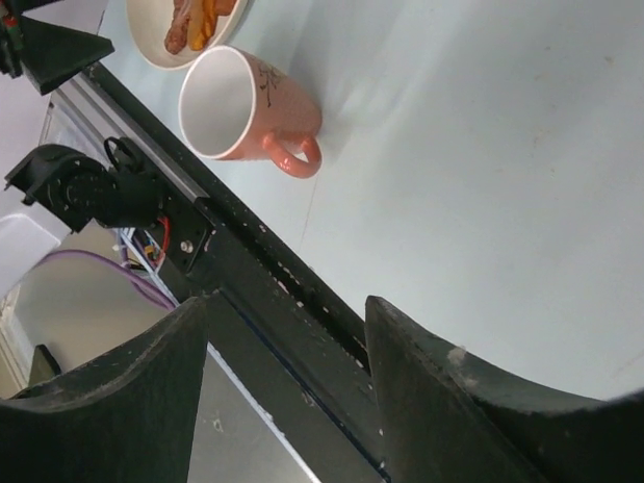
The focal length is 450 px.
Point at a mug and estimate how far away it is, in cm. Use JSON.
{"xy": [255, 111], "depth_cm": 30.7}
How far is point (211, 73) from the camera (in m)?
0.348
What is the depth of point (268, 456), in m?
0.454
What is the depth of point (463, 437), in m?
0.066
